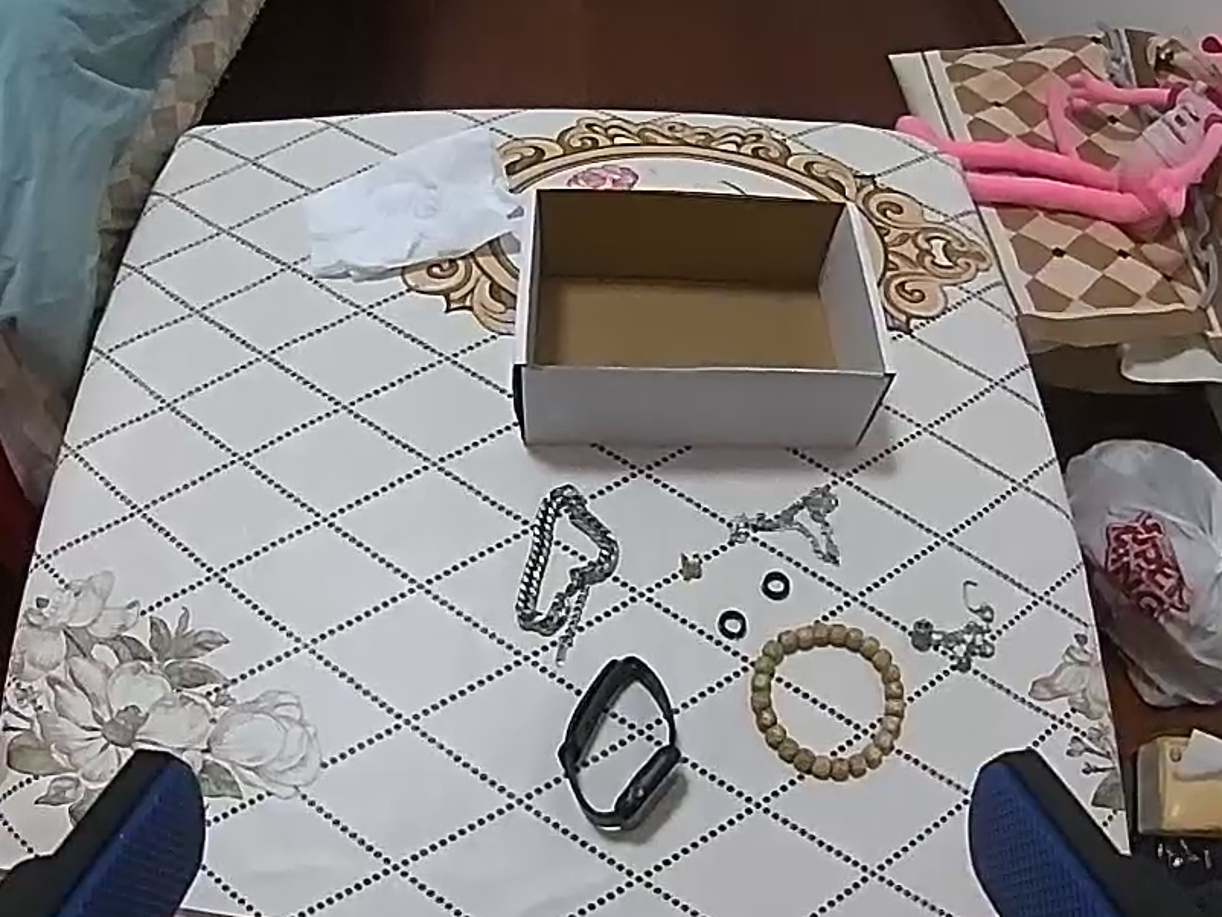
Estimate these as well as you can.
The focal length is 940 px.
<question>Which direction should a lid resting on the silver trinket seen at (953, 637) be shifted in the image to cover the pink plush toy seen at (1161, 189) instead, right or left?</question>
<answer>right</answer>
<question>Which way should the camera pan to push the silver trinket seen at (953, 637) out of the frame as quickly as possible: right or left?</question>
<answer>left</answer>
<question>Would pulling the white cloth seen at (409, 203) to the right bring it closer to the centre of the photo?</question>
<answer>yes</answer>
